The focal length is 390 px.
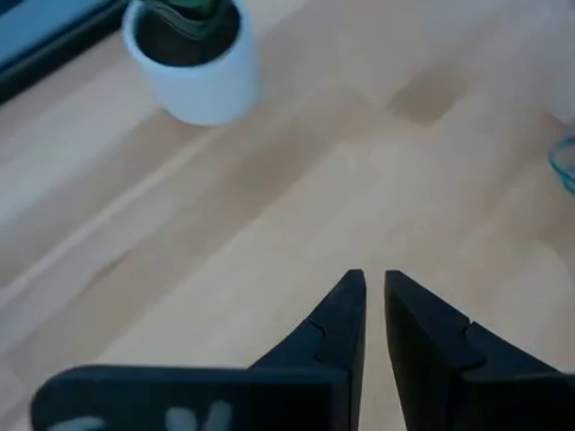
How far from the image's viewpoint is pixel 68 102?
0.378 meters

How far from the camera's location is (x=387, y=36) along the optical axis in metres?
0.392

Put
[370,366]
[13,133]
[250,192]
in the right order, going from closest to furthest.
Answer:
[370,366] → [250,192] → [13,133]

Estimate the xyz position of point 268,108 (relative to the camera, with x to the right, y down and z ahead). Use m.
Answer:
(-0.017, -0.101, 0.370)

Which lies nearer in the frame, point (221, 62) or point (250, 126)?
point (221, 62)

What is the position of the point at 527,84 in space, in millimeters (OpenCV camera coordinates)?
(243, -133, 369)

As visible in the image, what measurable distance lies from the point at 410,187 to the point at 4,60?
1.258 feet

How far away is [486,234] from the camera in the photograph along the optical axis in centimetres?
32.2

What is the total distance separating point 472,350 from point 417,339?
0.013 m

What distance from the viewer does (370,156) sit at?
35.0 centimetres

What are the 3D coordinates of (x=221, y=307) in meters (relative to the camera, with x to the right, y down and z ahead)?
(-0.052, 0.073, 0.314)

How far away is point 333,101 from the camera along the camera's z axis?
1.214 ft

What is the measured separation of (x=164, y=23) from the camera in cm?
31.8

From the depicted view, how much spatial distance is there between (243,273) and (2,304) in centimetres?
18.7

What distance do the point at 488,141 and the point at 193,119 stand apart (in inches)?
10.78

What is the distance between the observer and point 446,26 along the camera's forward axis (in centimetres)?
39.4

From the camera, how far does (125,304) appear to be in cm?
31.8

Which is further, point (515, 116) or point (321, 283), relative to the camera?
point (515, 116)

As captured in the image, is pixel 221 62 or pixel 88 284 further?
pixel 88 284

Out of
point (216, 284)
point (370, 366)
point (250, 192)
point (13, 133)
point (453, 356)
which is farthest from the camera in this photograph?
point (13, 133)

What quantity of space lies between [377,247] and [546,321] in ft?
0.497

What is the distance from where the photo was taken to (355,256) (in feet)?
1.055

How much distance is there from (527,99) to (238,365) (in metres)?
0.364
